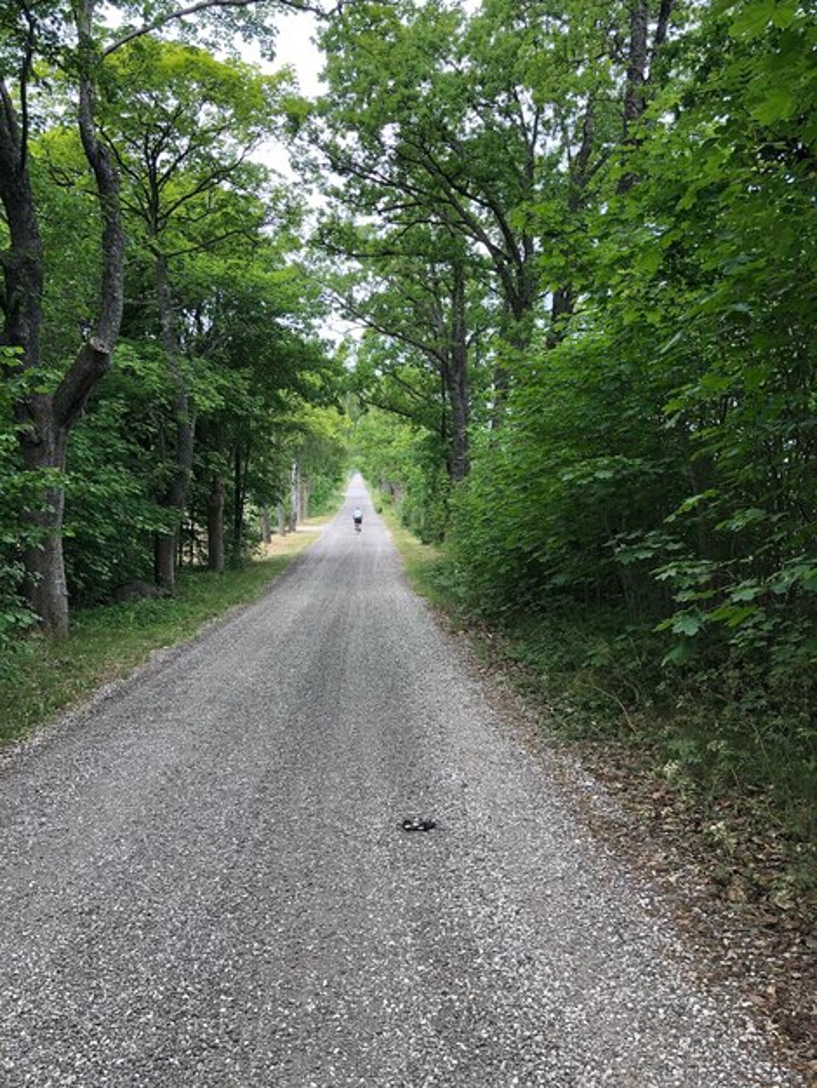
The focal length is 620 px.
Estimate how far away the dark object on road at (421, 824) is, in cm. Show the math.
Opposite edges: (401, 825), (437, 825)
Real span ≈ 22.6 cm
Span in the image = 437 − 401 = 36 px
Depth = focal length × real span / span in the image = 620 × 22.6 / 36 = 389.2 cm
